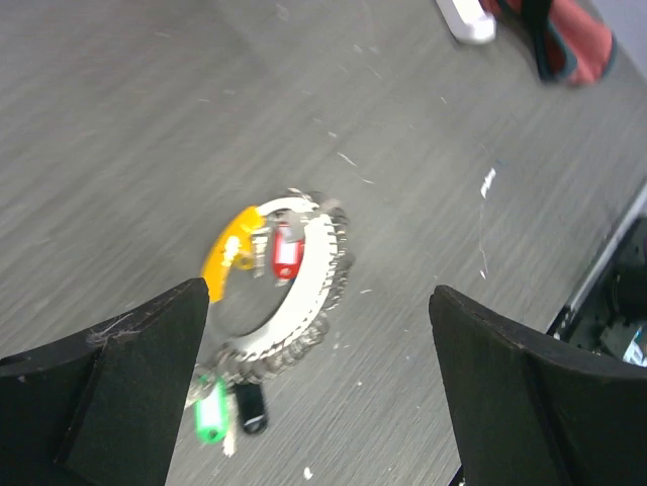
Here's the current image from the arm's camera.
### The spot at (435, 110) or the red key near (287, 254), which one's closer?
the red key near (287, 254)

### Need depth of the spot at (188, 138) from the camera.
around 29.9 centimeters

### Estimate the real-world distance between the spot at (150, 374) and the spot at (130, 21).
around 29.3 centimeters

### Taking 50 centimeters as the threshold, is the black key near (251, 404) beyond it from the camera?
no

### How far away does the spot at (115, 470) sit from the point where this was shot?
around 8.6 centimeters

